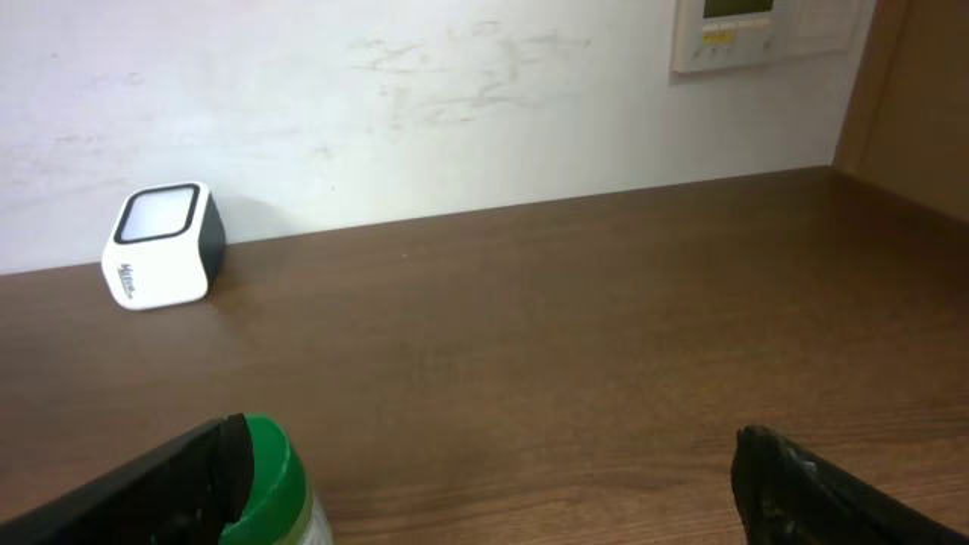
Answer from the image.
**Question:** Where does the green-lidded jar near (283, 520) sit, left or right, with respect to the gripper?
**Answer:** Left

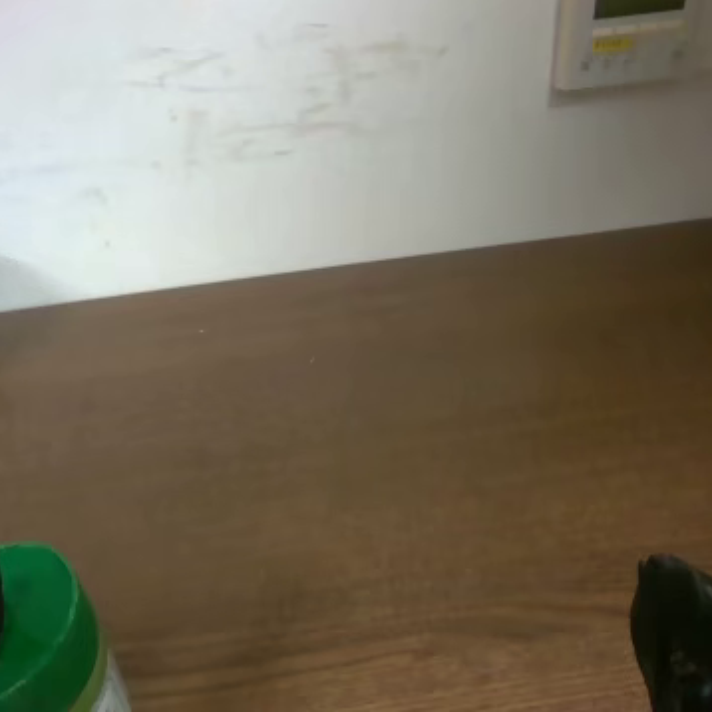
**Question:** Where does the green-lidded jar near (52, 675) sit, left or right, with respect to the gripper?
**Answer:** Left

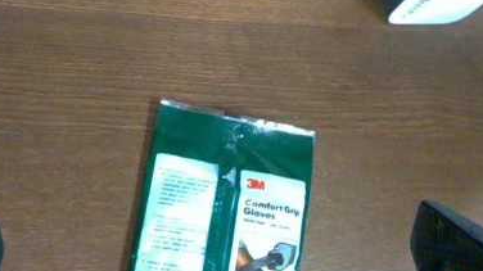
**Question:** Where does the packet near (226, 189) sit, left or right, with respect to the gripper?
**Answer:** Right

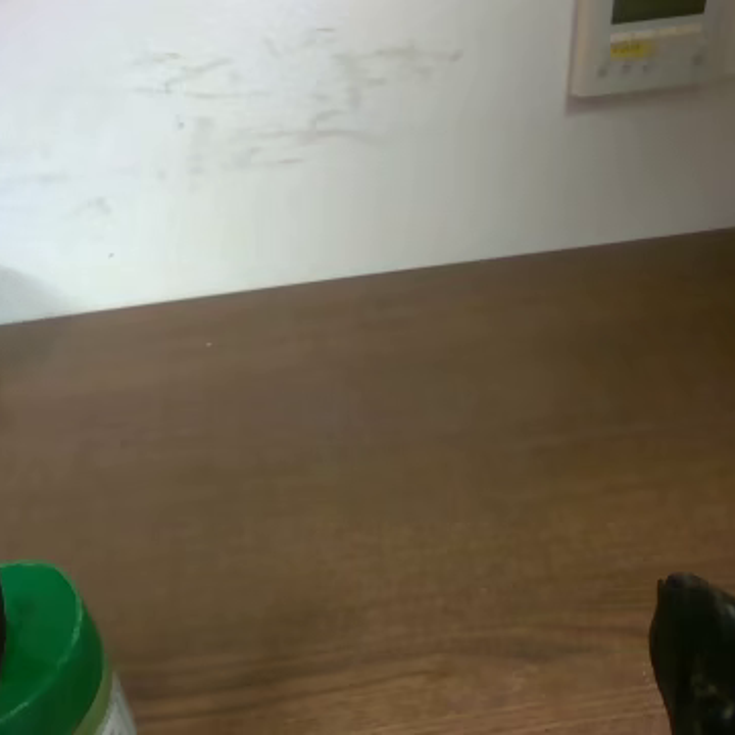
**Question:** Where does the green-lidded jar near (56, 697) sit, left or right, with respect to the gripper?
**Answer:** Left

